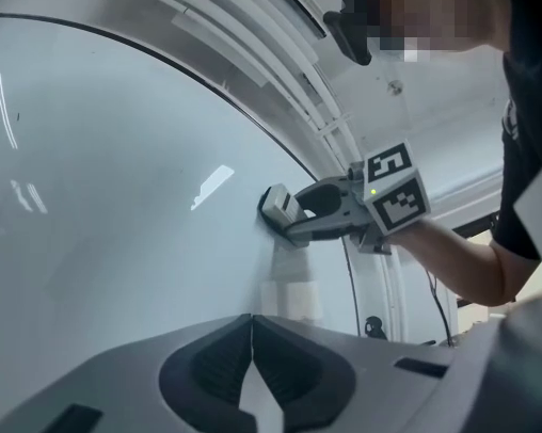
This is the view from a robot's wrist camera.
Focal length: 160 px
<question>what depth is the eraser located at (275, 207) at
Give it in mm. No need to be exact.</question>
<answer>233 millimeters</answer>
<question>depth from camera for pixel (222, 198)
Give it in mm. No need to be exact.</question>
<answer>196 millimeters</answer>
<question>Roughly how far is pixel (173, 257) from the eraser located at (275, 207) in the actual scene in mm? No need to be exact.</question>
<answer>152 millimeters</answer>
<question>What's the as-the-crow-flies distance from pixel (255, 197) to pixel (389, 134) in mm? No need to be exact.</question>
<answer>2976 millimeters</answer>
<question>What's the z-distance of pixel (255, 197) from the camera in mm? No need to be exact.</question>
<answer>251 millimeters</answer>
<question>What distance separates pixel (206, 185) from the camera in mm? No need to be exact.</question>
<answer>183 millimeters</answer>
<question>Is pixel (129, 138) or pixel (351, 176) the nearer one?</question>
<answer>Pixel (129, 138)</answer>
